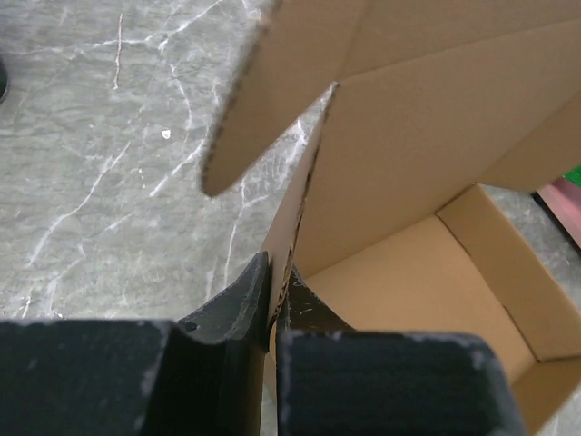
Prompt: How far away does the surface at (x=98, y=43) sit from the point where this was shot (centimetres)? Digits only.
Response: 35.5

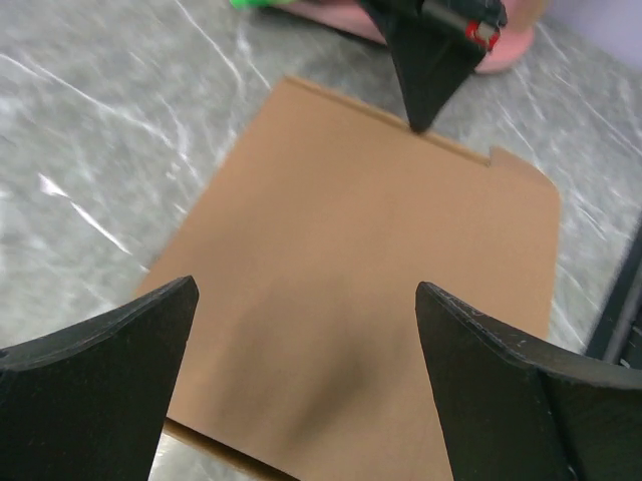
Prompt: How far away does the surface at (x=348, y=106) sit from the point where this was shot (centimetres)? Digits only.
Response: 31.5

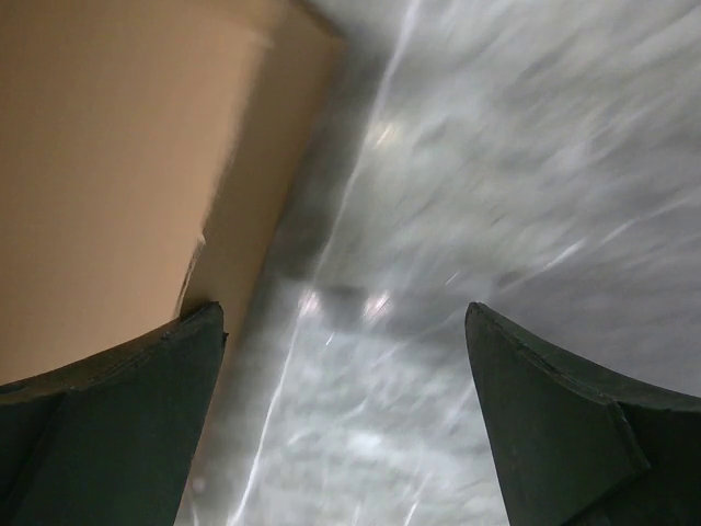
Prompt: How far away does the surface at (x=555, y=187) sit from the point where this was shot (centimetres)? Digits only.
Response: 14.5

